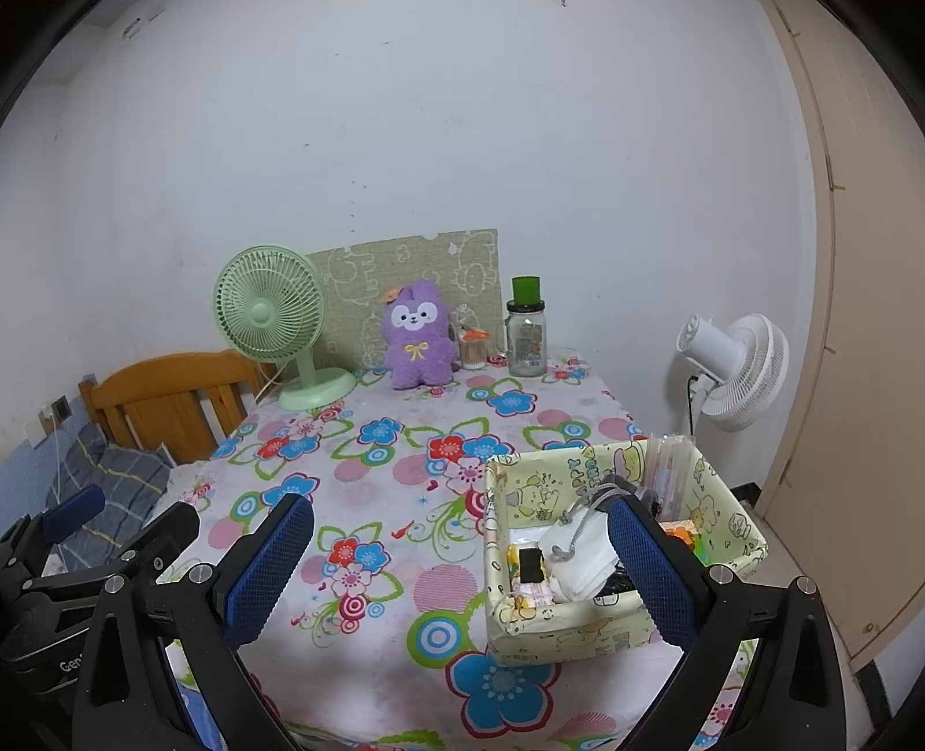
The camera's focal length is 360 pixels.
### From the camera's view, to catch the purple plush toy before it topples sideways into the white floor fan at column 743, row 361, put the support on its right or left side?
right

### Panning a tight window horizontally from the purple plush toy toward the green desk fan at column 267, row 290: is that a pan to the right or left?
left

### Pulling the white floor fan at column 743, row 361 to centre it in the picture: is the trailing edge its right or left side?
right

